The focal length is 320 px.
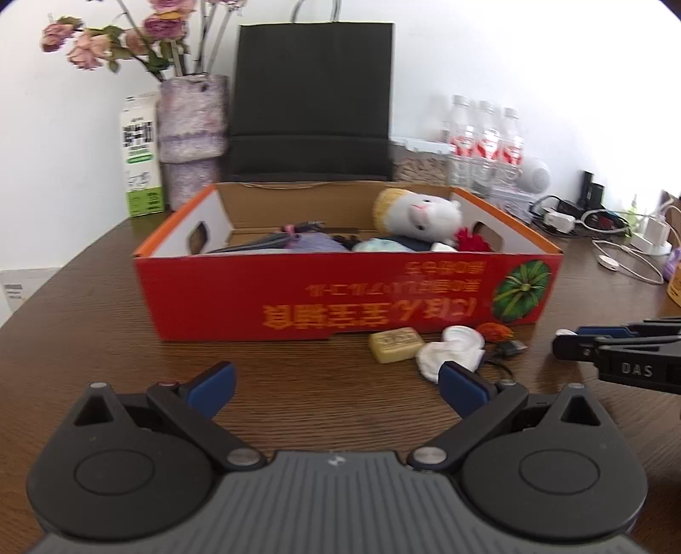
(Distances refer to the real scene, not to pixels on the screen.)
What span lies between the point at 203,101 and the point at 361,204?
0.310 metres

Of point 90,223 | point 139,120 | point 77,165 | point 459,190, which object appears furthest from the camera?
point 90,223

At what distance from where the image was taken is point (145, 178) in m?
0.480

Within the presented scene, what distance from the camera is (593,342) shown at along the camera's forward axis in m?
0.162

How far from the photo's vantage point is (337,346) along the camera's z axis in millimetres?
224

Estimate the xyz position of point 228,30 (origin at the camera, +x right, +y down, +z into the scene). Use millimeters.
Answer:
(-209, -486, 433)

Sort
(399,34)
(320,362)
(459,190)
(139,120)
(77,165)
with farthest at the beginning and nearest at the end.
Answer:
(77,165) → (399,34) → (139,120) → (459,190) → (320,362)

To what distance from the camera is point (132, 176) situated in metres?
0.468

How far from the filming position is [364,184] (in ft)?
1.293

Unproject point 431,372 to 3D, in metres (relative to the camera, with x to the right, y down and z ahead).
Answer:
(0.060, 0.056, 0.193)

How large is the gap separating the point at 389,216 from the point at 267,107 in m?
0.282

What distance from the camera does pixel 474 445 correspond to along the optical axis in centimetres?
6.2

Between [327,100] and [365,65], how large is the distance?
8.5 cm

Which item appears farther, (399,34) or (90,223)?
(90,223)

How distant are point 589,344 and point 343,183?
0.328 meters

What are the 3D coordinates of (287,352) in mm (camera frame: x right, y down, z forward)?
(-35, 46, 216)

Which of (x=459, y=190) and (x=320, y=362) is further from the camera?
(x=459, y=190)

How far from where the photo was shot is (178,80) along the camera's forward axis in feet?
1.244

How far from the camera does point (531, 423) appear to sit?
3.03 inches

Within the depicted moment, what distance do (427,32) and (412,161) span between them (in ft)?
0.984

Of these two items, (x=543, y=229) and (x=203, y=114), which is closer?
(x=203, y=114)

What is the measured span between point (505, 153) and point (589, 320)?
42.5cm

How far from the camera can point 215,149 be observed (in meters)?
0.465
